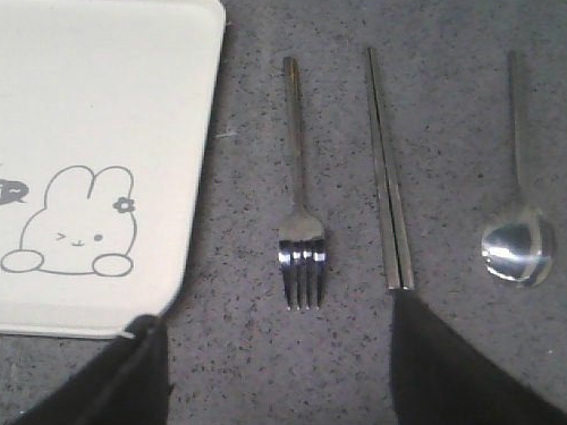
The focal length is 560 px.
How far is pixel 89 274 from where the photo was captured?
284 millimetres

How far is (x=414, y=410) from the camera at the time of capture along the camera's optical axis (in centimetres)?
10.3

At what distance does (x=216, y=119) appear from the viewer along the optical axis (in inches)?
13.72

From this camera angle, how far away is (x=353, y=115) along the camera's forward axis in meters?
0.353

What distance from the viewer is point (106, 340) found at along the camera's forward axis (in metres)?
0.267

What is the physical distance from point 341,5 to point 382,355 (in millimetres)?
268

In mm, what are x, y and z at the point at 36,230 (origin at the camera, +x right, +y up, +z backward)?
(-132, -10, -298)

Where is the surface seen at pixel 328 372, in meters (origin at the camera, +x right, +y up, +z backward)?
(0.021, -0.074, -0.261)

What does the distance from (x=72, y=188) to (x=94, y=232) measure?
0.034 metres

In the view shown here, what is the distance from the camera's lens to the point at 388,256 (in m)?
0.295

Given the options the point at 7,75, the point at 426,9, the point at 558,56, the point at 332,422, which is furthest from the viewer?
the point at 426,9

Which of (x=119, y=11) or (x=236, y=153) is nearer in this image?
(x=236, y=153)

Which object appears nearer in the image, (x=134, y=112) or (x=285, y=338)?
(x=285, y=338)

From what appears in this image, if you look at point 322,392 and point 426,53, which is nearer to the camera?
point 322,392

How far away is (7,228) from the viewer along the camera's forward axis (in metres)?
0.299

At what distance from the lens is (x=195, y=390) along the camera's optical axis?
0.838 ft

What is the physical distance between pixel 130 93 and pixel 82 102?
0.101 ft

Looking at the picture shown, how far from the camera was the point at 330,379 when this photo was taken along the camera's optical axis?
260 mm

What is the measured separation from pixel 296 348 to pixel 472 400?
0.193 m

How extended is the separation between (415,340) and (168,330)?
191mm

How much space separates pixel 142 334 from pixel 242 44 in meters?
0.320

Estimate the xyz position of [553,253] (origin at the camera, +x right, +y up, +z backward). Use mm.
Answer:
(142, -21, -299)

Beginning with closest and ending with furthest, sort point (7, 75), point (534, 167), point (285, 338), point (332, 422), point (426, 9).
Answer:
point (332, 422), point (285, 338), point (534, 167), point (7, 75), point (426, 9)
